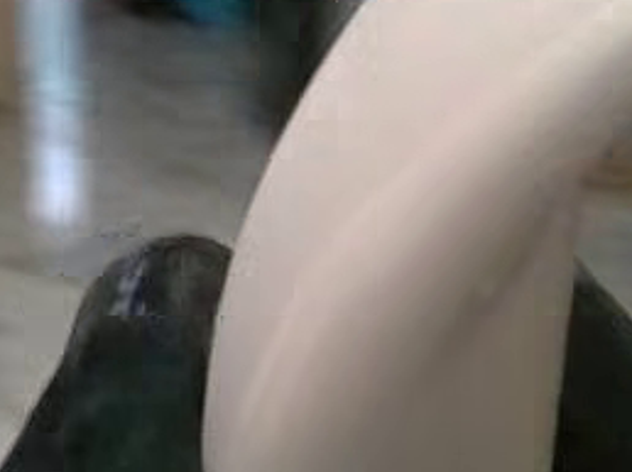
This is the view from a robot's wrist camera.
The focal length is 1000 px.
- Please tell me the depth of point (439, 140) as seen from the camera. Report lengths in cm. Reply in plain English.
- Its depth is about 6.7 cm.
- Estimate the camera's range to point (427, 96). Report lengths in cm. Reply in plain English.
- Somewhere near 6.9 cm.
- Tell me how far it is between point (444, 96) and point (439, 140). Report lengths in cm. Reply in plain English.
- They're about 0.3 cm apart.
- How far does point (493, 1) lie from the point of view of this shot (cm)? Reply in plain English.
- About 6.8 cm from the camera.
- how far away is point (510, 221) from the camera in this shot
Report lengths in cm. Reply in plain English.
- 6.7 cm, roughly.
